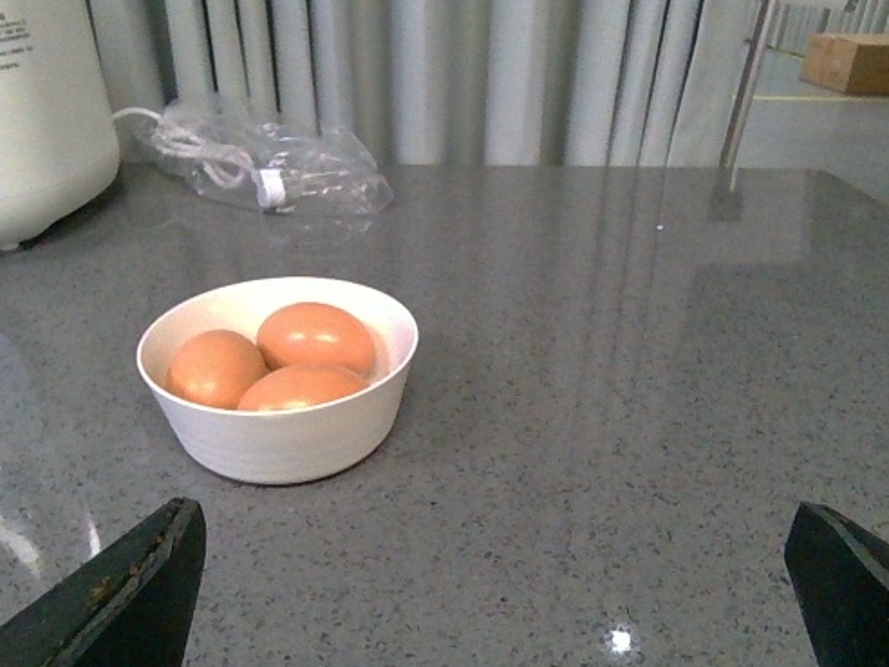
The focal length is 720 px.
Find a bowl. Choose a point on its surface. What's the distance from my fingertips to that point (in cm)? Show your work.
Where the fingertips would meet: pixel (482, 522), depth ≈ 10.0 cm
Bowl: pixel (286, 447), depth ≈ 27.1 cm
Ahead = object depth − fingertip depth = 27.1 − 10.0 = 17.1 cm
Right of the fingertips ≈ -6.0 cm
Down from the fingertips ≈ 1.0 cm
Straight-line distance = √(ahead² + right² + down²) = √(17.1² + (-6.0)² + 1.0²) = 18.1 cm
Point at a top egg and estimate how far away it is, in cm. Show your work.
Location: (306, 333)
Edges: (259, 332), (373, 341)
Size in the image = √((373 − 259)² + (341 − 332)²) = 114 px
Real size ≈ 5.3 cm
Distance = focal length × real size / size in the image = 720 × 5.3 / 114 = 33.5 cm
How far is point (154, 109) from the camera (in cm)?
68.6
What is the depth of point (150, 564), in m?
0.083
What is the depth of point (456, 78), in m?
0.701
